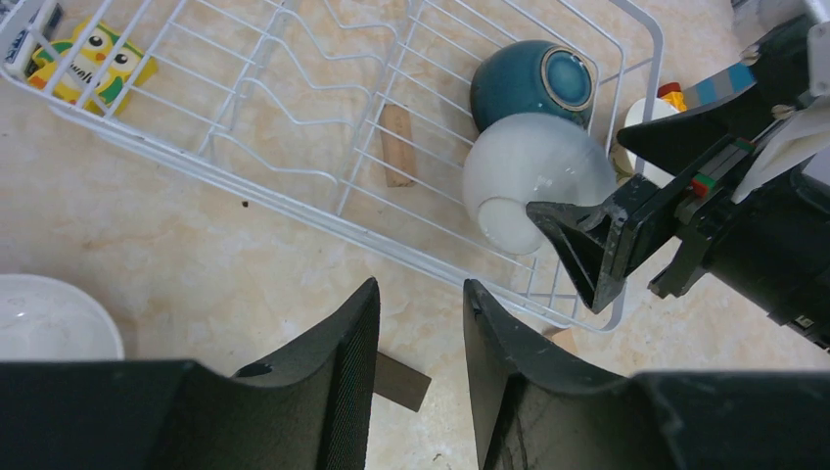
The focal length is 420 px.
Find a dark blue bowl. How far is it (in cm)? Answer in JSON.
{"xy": [534, 77], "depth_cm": 36.0}
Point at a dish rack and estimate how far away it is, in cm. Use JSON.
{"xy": [254, 110], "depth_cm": 35.3}
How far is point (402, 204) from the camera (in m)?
0.389
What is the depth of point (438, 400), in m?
0.367
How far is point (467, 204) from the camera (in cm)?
32.2
